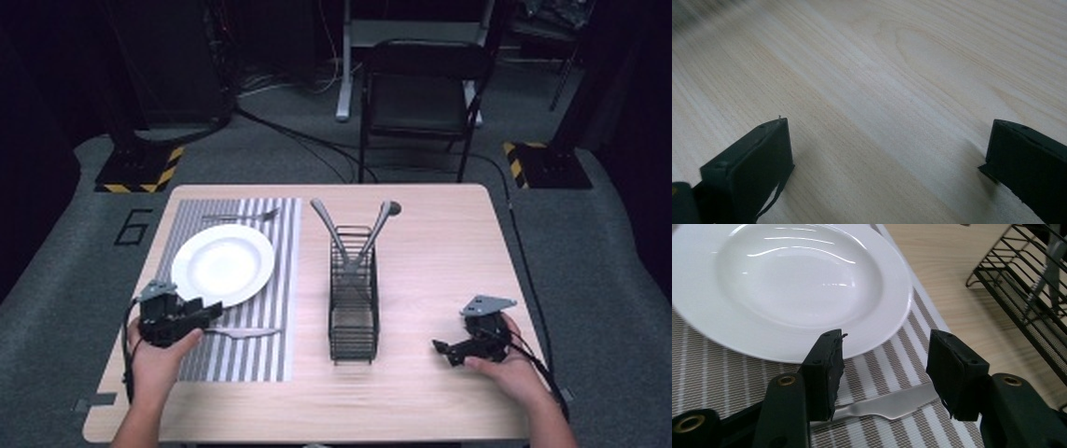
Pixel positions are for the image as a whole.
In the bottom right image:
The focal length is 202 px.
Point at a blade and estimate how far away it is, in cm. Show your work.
Location: (891, 403)
Endpoints: (882, 396), (888, 419)
Size in pixels = sqrt((888 - 882)**2 + (419 - 396)**2) = 24 px
Actual size ~ 1.9 cm
Distance from the camera = focal length * actual size / size in pixels = 202 * 1.9 / 24 = 16.0 cm
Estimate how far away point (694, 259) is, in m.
0.159
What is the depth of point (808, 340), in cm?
15.1
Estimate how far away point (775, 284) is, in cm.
20.0
